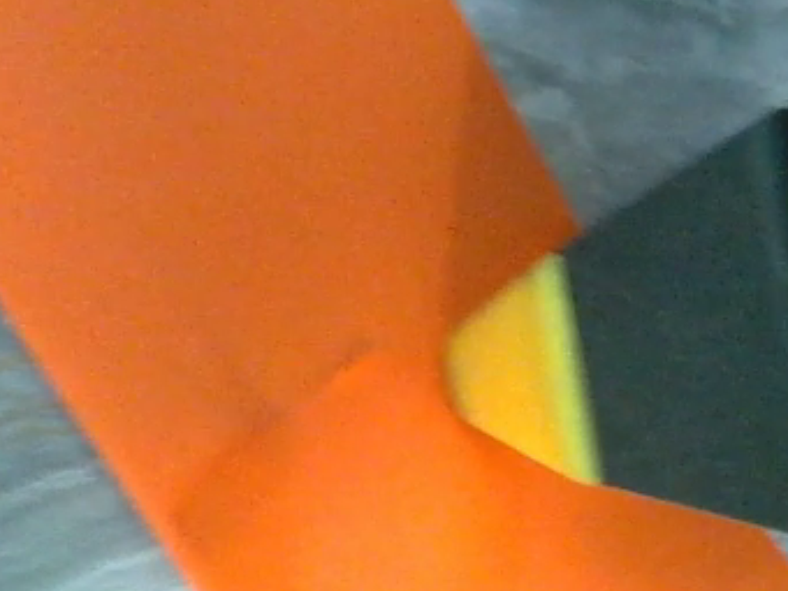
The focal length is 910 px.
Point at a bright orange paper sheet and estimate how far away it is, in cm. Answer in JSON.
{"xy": [142, 22], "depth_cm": 14.8}
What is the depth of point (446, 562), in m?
0.17
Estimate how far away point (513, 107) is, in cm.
17.9
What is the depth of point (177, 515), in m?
0.14
